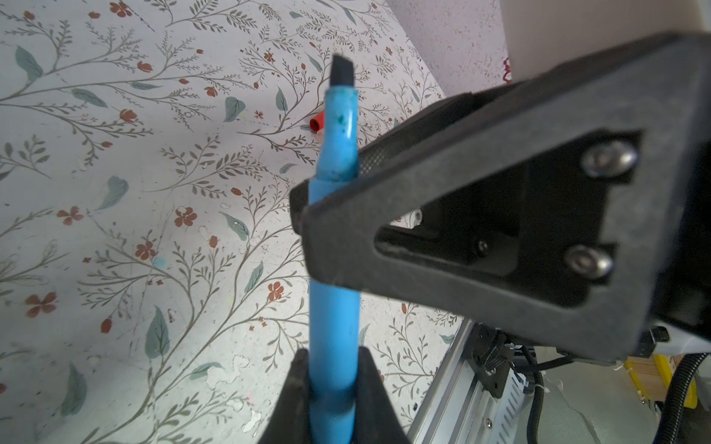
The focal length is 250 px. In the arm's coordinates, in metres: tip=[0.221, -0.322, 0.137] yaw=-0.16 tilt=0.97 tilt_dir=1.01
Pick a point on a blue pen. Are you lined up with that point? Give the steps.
Blue pen: pixel (334, 392)
Going straight down, the gripper lands at: (250, 347)
Gap right in the image: about -0.010 m (measured in the arm's xy plane; from this camera angle, the point appears right of the landing spot)
Gap up in the image: about -0.005 m
Image right, in the arm's axes = (cos(yaw), sin(yaw)) = (cos(-0.16), sin(-0.16)) = (0.987, -0.159)
Image up, in the arm's axes = (-sin(yaw), cos(yaw)) = (0.159, 0.987)
Move = gap right * image right + gap up * image up = -0.010 * (0.987, -0.159) + (-0.005) * (0.159, 0.987) = (-0.011, -0.003) m
New position = tip + move = (0.221, -0.322) + (-0.011, -0.003) = (0.210, -0.325) m
Length of the move = sqrt((-0.011)^2 + (-0.003)^2) = 0.011 m
Lined up (within 0.02 m)? 0.011 < 0.02, so yes
